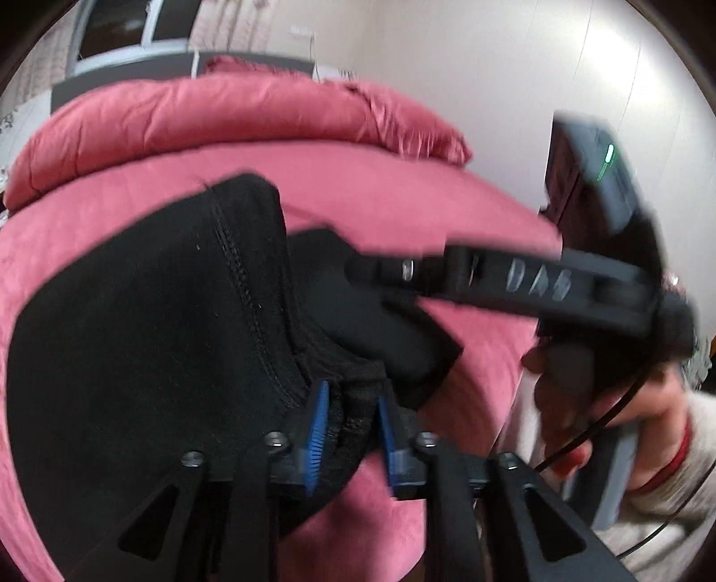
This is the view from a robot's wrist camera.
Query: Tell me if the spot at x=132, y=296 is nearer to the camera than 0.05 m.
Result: no
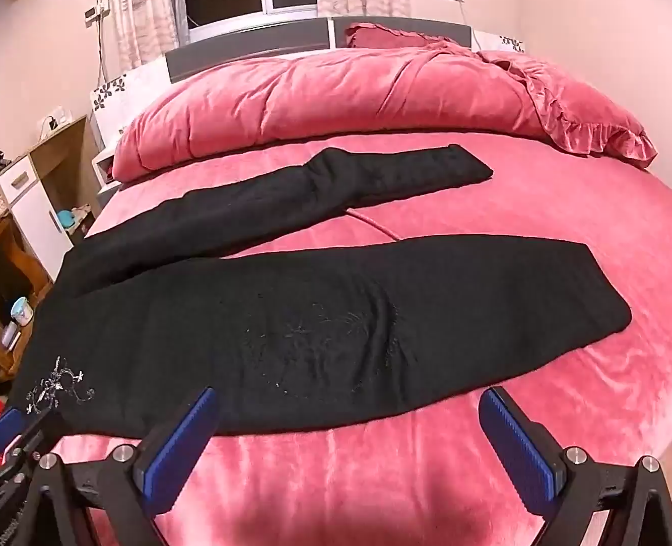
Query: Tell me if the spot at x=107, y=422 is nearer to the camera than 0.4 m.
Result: yes
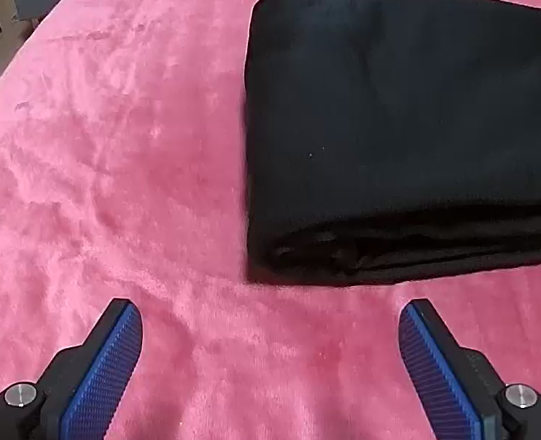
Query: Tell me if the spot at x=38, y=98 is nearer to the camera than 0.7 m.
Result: yes
